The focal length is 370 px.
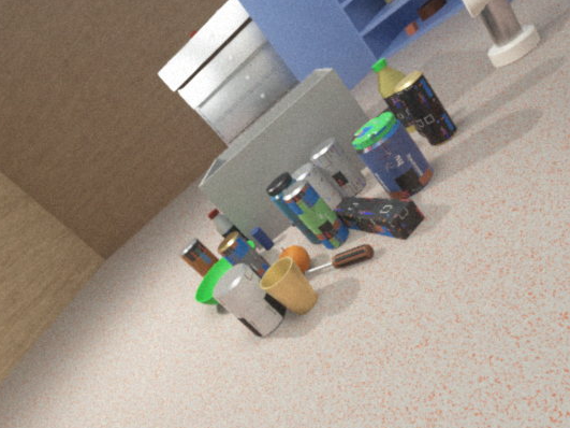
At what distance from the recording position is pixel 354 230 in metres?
0.668

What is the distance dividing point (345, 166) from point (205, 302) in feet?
1.353

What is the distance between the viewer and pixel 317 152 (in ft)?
2.506

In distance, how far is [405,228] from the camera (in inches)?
21.14

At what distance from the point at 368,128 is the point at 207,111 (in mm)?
1991

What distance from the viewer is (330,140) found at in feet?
2.507

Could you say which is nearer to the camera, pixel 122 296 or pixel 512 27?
pixel 512 27

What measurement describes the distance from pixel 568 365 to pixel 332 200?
53.5 centimetres

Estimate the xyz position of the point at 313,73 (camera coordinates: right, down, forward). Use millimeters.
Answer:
(82, -398, 1061)

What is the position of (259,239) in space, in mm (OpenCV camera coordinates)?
(-62, 61, 875)

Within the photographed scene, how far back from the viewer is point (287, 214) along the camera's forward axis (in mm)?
701

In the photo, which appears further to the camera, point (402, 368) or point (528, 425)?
point (402, 368)

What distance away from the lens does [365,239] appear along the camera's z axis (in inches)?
24.40

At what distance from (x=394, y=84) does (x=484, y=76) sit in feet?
0.633

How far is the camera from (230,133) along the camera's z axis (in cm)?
248.1

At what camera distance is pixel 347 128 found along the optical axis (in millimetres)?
831

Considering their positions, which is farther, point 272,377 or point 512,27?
point 512,27
